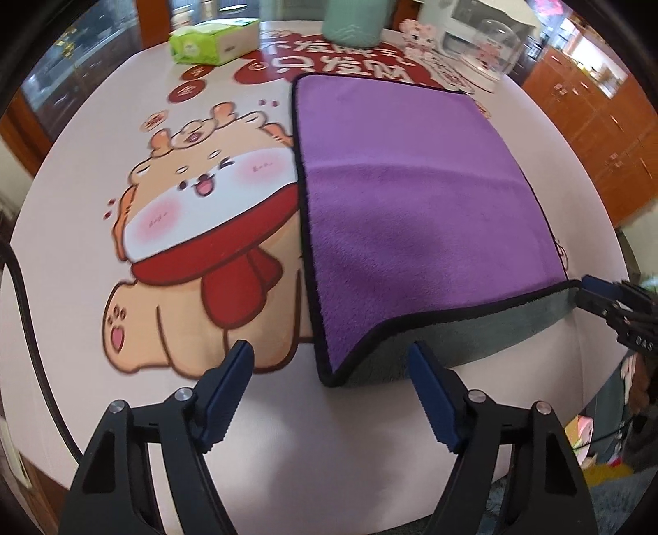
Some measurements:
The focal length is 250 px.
does point x=245, y=408 sit further than 20 centimeters away from the lens

No.

Point x=401, y=90 — depth?

Around 25.7 centimeters.

Can you tell how far point x=323, y=245 is from the camera?

Around 16.9 centimeters.

Calculate the distance from point x=323, y=245 to point x=386, y=267.

Around 4.5 centimeters.

In this photo, does point x=247, y=175 lie less than 10 centimeters from the point the shot was taken from?

No.

